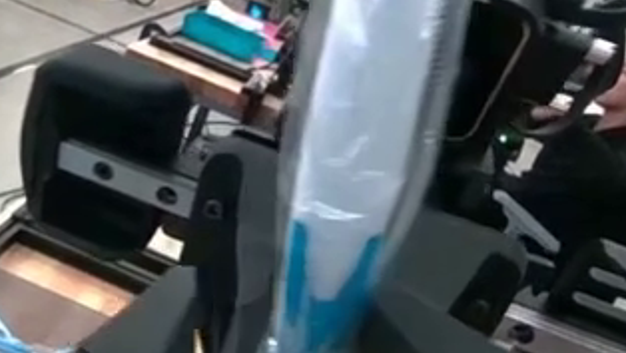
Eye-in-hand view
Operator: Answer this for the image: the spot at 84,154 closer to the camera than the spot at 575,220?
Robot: Yep
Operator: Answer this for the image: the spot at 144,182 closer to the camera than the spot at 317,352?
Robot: Nope
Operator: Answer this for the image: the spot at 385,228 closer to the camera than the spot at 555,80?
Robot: Yep
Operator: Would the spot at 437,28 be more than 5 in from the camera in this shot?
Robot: Nope
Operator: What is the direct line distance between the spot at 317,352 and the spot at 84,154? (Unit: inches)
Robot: 4.4
